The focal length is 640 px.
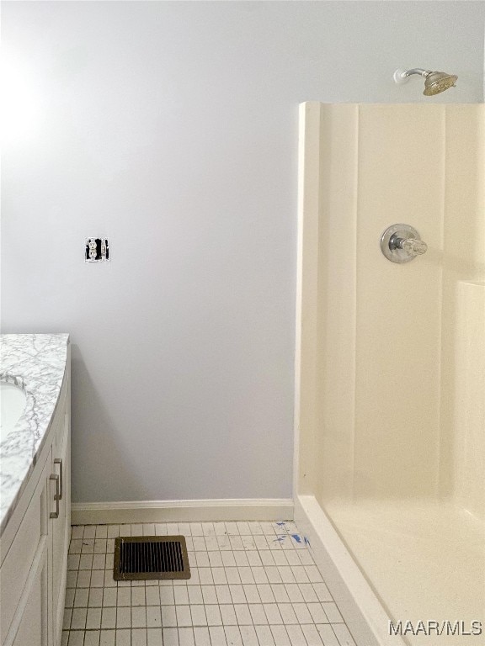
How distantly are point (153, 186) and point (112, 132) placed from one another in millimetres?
249

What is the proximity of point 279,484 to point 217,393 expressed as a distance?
1.52 ft

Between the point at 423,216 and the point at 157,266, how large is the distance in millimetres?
1058

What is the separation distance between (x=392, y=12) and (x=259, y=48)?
540 millimetres

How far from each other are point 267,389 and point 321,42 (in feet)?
4.50

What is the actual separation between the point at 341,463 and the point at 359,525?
0.26 metres

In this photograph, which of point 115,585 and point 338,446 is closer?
point 115,585

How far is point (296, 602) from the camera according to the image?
203 cm

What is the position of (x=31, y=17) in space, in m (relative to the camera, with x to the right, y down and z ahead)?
(-0.77, -1.12, 2.33)

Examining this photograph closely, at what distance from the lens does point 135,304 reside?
8.16 feet

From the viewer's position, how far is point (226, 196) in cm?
248

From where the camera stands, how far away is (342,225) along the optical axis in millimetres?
2486

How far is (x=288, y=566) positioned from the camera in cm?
225

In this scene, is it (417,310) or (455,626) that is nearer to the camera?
(455,626)

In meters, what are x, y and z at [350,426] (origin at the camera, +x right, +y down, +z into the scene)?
(0.43, 0.41, 2.54)

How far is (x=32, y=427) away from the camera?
49.3 inches

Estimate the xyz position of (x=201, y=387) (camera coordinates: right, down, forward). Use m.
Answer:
(-0.16, 0.26, 2.55)

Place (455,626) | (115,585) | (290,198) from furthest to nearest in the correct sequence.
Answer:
(290,198) → (115,585) → (455,626)

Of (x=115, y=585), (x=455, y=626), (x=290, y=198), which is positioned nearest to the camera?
(x=455, y=626)

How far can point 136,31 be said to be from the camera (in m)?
2.38

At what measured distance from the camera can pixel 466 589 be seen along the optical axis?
1957 millimetres

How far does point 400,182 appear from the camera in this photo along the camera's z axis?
97.8 inches
